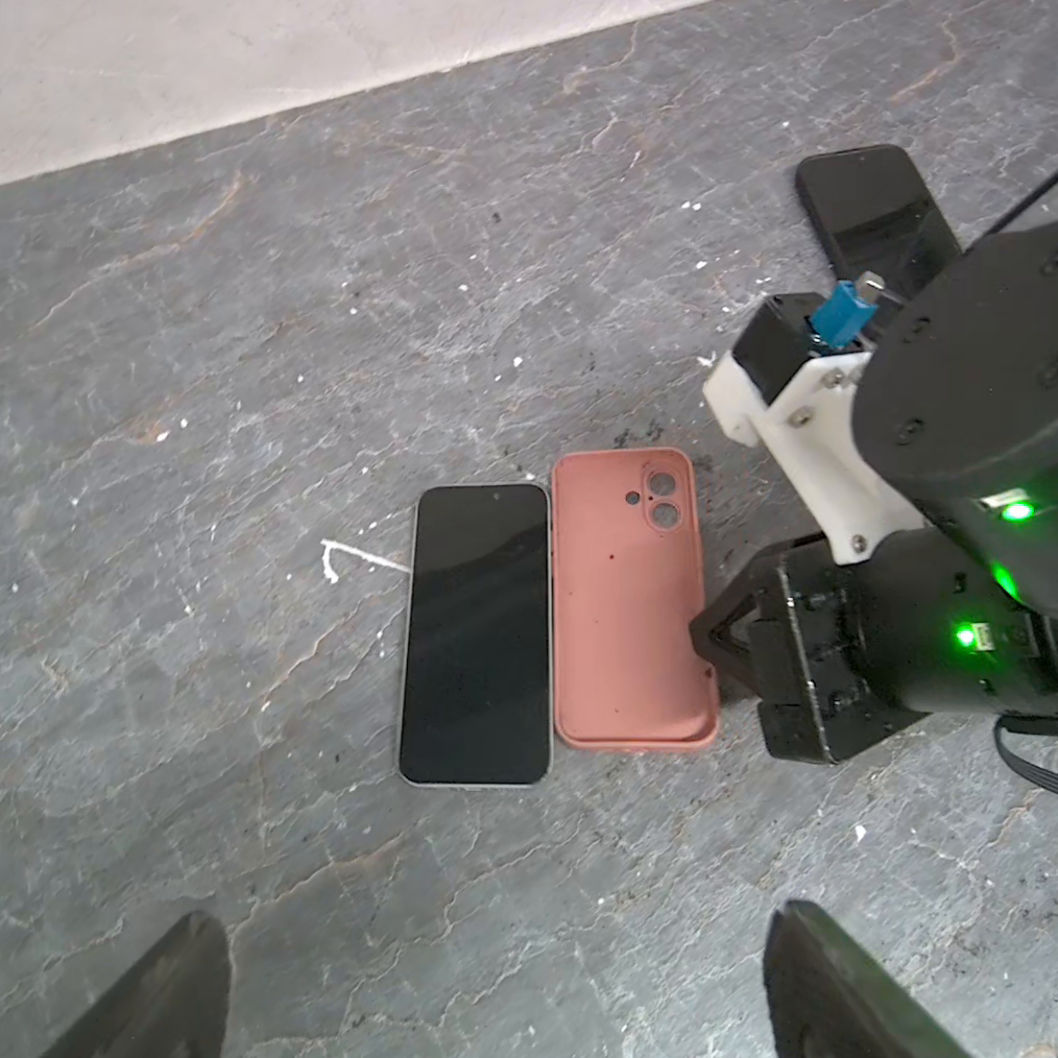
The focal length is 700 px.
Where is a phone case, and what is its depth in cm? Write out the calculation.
Location: (629, 616)
Endpoints: (634, 450), (637, 751)
Apparent size = √((637 − 634)² + (751 − 450)²) = 301 px
Real size ≈ 15.3 cm
Depth = focal length × real size / apparent size = 700 × 15.3 / 301 = 35.6 cm
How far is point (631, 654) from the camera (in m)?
0.339
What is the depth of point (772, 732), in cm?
24.0
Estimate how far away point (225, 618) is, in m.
0.361
